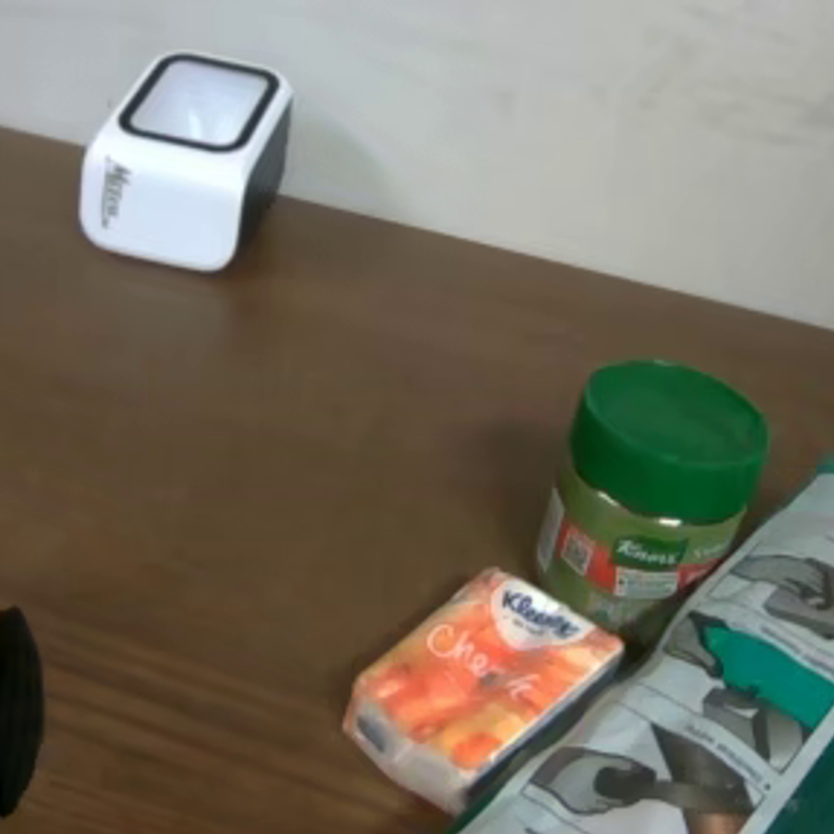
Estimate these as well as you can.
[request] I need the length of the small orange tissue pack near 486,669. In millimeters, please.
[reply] Around 78 mm
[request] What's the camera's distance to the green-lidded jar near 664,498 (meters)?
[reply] Around 0.304 m
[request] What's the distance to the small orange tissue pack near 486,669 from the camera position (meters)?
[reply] Around 0.287 m
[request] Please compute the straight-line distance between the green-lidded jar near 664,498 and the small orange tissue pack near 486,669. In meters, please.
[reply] Around 0.077 m
